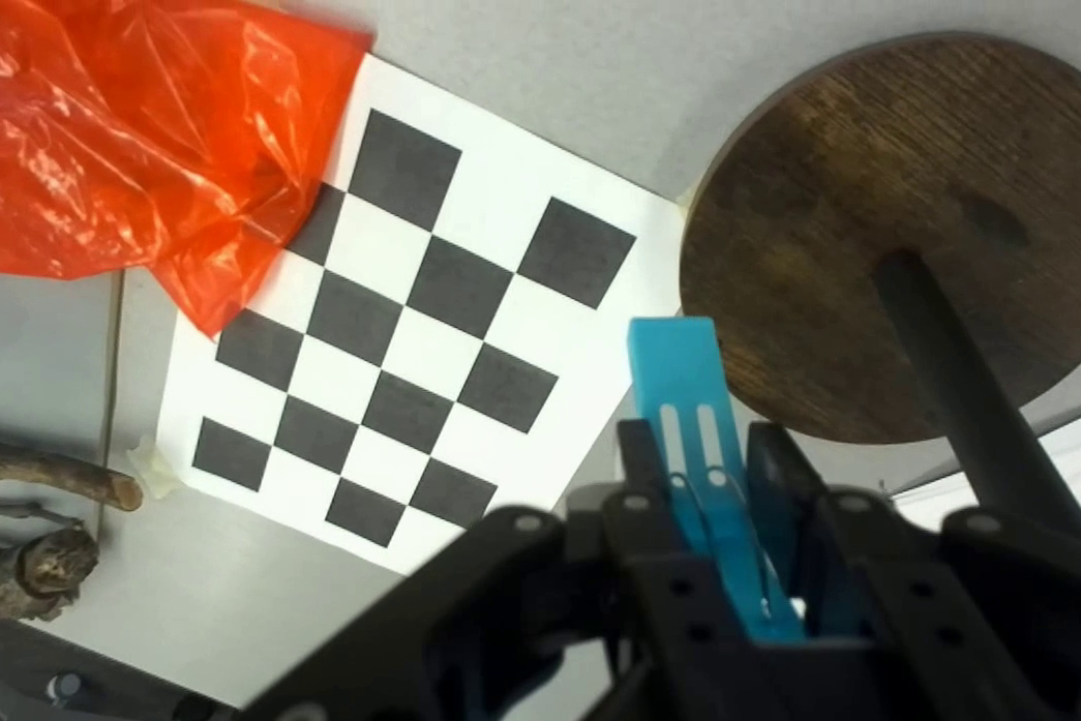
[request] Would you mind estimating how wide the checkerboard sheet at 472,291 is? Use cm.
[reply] approx. 17.4 cm
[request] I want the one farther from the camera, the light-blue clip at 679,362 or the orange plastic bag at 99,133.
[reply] the orange plastic bag
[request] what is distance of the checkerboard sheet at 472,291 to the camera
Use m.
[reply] approx. 0.345 m
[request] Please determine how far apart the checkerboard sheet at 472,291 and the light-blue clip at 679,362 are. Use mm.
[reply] approx. 175 mm
